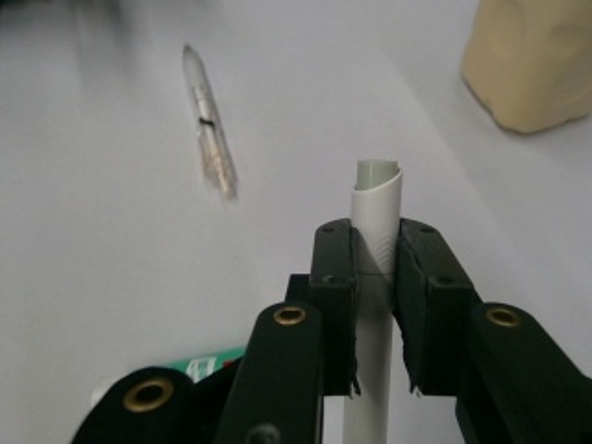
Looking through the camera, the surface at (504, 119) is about 0.255 metres away.
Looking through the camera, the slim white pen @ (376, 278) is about 0.088 metres away.
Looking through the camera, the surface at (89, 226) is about 0.258 metres away.
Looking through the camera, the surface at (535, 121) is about 0.246 metres away.
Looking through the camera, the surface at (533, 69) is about 0.216 metres away.
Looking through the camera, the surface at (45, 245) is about 0.254 metres away.
